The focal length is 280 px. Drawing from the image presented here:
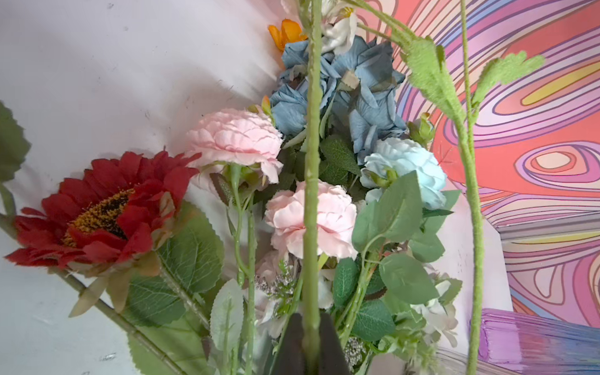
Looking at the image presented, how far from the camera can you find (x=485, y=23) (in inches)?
15.20

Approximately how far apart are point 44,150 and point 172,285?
10.8 centimetres

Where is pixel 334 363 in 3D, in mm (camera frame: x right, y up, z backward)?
(9, -41, -72)

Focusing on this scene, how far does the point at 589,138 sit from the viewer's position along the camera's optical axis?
1.687 feet

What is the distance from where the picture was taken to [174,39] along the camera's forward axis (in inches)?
9.73

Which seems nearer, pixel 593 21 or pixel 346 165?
pixel 346 165

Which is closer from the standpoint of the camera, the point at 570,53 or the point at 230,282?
the point at 230,282

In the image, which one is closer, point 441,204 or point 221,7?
point 441,204

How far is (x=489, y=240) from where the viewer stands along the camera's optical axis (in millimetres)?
715

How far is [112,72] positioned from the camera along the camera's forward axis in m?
0.21

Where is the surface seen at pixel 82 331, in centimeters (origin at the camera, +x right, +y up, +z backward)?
(-12.3, -7.6, -16.7)

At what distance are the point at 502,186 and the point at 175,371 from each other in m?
0.76

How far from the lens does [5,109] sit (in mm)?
164

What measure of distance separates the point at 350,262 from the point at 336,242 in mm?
25

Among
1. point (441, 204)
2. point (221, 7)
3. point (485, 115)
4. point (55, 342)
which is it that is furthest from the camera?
point (485, 115)

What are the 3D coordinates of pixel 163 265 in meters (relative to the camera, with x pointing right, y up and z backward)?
(-0.084, -0.045, -0.179)

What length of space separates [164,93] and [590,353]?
615 mm

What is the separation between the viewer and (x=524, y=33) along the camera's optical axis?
1.273 feet

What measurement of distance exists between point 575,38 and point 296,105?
1.428ft

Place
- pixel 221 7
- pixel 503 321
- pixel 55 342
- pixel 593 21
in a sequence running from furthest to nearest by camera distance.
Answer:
pixel 503 321
pixel 593 21
pixel 221 7
pixel 55 342

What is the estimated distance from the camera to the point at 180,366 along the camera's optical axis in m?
0.19

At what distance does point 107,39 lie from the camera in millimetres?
209

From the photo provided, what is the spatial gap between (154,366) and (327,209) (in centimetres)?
14.4
